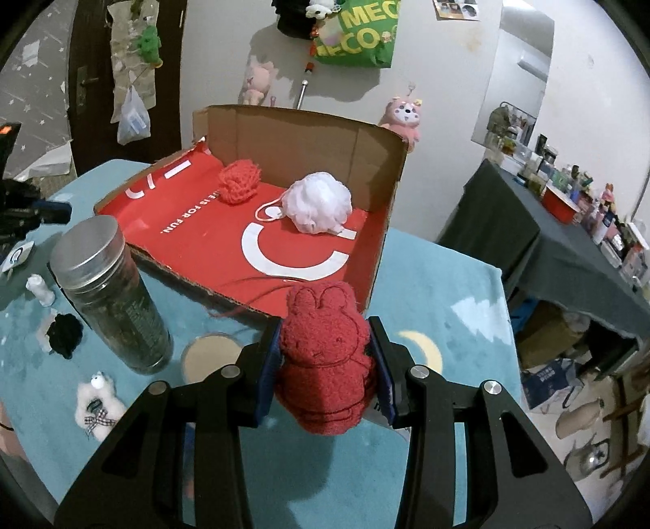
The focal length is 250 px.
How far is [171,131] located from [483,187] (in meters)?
1.843

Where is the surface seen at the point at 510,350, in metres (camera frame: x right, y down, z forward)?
(0.224, 0.109, 0.224)

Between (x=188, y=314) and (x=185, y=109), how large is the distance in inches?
66.70

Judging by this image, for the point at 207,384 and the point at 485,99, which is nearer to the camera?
the point at 207,384

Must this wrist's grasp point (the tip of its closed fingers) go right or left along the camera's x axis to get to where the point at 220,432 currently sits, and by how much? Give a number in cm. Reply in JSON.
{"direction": "left", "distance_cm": 2.7}

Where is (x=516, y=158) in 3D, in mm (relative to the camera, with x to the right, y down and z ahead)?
(869, -452, 810)

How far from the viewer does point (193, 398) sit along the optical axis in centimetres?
6.4

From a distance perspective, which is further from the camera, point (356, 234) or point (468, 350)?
point (356, 234)

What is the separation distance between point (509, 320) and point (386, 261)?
0.191 m

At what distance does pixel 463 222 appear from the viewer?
1.035 meters

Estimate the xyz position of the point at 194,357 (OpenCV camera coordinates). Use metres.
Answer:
(-0.069, 0.053, 0.115)

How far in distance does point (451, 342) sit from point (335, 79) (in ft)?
3.877

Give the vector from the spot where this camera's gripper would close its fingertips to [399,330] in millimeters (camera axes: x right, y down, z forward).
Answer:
(77, 35, 112)

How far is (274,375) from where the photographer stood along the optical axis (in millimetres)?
85

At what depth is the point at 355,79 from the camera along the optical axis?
3.051 feet

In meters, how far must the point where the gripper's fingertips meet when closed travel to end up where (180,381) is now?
0.141

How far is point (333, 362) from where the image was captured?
8.5cm

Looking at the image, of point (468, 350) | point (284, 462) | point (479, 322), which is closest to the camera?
point (284, 462)

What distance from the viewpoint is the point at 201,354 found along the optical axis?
0.118 meters

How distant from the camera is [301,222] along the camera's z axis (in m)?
0.310

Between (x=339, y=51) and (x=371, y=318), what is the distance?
3.441 ft

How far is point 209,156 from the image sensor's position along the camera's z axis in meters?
0.410

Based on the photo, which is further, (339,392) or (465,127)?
(465,127)

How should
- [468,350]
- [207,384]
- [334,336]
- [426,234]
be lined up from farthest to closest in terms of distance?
[426,234] → [468,350] → [334,336] → [207,384]

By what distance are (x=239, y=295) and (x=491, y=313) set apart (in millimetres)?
308

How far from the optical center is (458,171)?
3.388 ft

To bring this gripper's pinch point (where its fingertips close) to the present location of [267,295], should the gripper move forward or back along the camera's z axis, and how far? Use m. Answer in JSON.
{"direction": "forward", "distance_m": 0.118}
